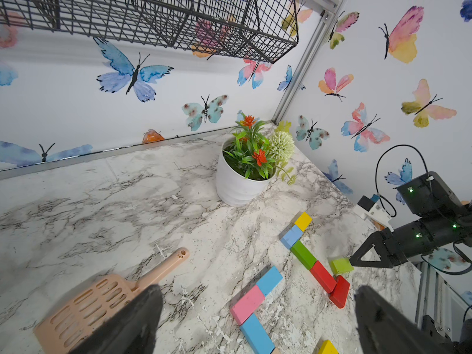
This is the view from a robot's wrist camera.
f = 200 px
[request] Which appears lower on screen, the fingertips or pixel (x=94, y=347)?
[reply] In the photo, pixel (x=94, y=347) appears lower than the fingertips.
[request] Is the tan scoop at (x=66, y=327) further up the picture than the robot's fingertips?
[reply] No.
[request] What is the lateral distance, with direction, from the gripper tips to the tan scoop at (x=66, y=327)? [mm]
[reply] Approximately 231 mm to the left.
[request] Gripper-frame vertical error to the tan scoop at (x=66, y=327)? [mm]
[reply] The TCP, moving up or down in the gripper's own frame to center on the tan scoop at (x=66, y=327), needs to go 169 mm down.
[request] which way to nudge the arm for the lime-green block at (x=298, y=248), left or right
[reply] Going by the photo, right.
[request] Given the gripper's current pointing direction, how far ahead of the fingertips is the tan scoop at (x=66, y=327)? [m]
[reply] Approximately 0.077 m.
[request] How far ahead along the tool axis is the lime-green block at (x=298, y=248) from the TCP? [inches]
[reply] I'd say 11.2 in.
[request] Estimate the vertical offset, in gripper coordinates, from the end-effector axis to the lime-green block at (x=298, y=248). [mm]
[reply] The gripper should go 256 mm down.
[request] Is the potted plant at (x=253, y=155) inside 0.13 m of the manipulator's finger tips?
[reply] No
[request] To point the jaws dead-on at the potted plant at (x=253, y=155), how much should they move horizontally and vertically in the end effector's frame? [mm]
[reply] Shift 7 mm to the left and 44 mm down.
